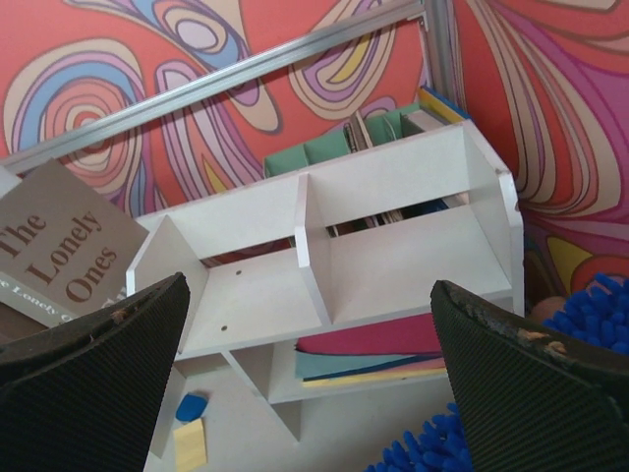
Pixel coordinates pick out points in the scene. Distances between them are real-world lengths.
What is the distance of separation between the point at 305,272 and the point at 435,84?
502 mm

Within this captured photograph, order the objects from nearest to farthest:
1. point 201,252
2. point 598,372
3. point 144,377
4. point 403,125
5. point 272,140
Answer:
point 598,372
point 144,377
point 201,252
point 403,125
point 272,140

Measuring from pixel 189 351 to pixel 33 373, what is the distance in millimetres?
410

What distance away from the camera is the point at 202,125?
72.1cm

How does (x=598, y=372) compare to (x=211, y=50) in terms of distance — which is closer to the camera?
(x=598, y=372)

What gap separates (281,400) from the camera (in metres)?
0.515

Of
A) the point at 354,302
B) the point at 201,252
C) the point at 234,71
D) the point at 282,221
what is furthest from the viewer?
the point at 234,71

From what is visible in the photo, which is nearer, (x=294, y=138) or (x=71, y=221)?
(x=71, y=221)

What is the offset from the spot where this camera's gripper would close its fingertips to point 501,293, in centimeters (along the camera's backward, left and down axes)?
(-22.8, -18.5, 3.5)

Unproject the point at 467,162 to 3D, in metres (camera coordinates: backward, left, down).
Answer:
(-0.431, -0.171, -0.086)

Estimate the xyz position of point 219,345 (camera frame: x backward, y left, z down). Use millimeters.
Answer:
(-444, 107, 121)

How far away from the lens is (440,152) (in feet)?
1.410

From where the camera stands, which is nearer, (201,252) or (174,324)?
(174,324)

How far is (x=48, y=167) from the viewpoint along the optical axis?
43.8cm

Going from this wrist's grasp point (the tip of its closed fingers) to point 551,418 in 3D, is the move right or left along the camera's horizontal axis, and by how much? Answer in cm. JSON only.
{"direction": "right", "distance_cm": 4.8}

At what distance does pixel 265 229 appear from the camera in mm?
504

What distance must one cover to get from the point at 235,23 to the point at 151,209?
1.319 feet

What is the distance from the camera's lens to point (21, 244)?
14.78 inches

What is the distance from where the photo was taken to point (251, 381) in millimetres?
486

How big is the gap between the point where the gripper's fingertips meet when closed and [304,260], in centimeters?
21.3

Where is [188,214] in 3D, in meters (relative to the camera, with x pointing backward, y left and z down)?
(-0.493, 0.159, -0.032)

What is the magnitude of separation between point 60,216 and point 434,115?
0.559 m

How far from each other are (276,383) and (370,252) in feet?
0.731

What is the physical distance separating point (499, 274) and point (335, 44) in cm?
45.1

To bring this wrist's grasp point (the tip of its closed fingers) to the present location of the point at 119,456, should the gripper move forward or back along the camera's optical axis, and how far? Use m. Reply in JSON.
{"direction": "back", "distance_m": 0.051}

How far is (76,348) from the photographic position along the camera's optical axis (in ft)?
0.266

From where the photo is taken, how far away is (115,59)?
0.643 m
